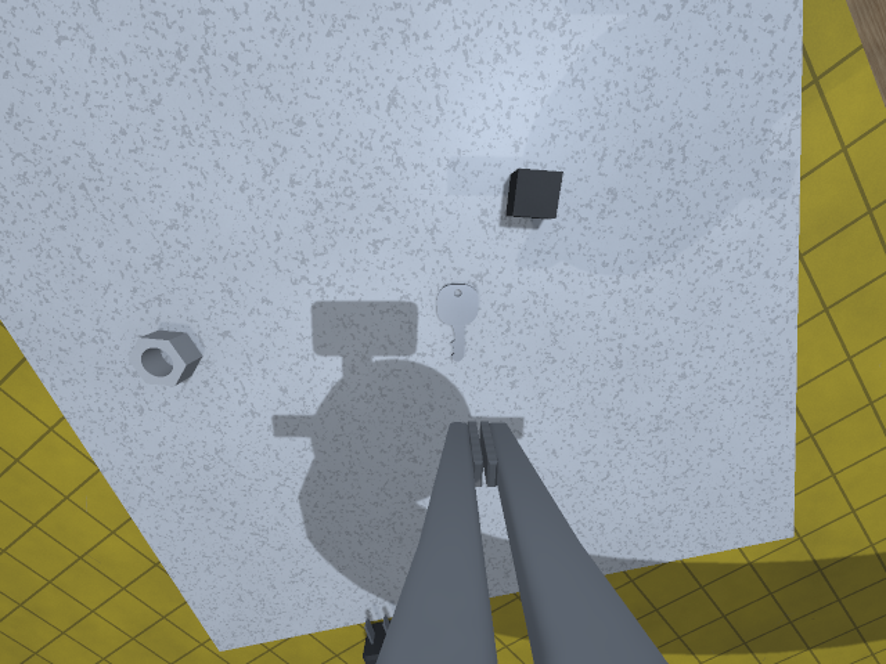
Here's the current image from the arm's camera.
- I want to know the distance between the gripper fingertips and the key. Report lengths in metres.
- 0.096 m
- In 3D, how far are the fingertips from the nut? Report lengths in metres.
- 0.190 m
- Does reaching the cube mean moving the hand left or right?
- right
